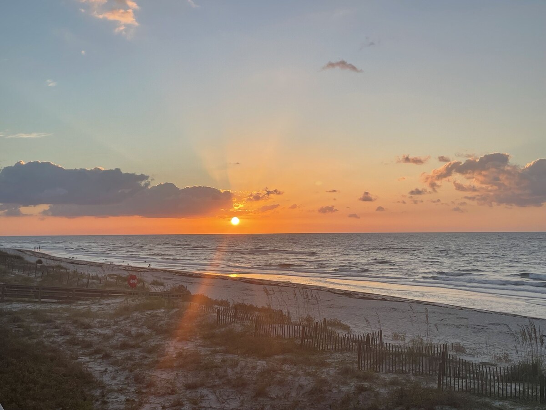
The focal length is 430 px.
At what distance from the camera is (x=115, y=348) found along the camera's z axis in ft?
55.8

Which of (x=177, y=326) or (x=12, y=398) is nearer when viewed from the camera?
(x=12, y=398)

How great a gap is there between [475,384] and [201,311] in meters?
14.2

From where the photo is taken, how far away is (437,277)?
188ft

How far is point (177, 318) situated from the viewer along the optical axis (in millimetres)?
21922

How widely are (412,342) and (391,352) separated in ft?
19.9

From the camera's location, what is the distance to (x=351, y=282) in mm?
53219

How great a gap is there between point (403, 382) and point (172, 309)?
14409 mm

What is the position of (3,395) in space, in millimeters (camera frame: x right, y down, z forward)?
(-6447, 4543, 10305)

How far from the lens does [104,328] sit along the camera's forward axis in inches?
797

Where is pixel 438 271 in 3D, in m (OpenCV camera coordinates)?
(24.47, 9.86, 63.75)

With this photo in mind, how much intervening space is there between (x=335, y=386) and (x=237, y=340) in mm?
6077

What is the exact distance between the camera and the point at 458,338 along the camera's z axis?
77.0 feet

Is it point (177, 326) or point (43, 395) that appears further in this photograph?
point (177, 326)

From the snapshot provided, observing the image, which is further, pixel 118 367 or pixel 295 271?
pixel 295 271

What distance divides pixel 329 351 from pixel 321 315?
12.2 meters

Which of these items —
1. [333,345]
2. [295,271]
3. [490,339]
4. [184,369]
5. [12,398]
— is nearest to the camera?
[12,398]

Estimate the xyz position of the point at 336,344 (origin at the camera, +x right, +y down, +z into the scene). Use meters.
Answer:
(2.59, 5.65, 17.47)

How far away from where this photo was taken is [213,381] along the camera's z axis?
13.3 metres

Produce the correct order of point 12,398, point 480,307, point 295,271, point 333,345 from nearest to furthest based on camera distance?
point 12,398 → point 333,345 → point 480,307 → point 295,271

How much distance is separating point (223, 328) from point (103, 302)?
11.1 m

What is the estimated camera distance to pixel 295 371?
14.3 metres

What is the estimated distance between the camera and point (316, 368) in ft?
48.1
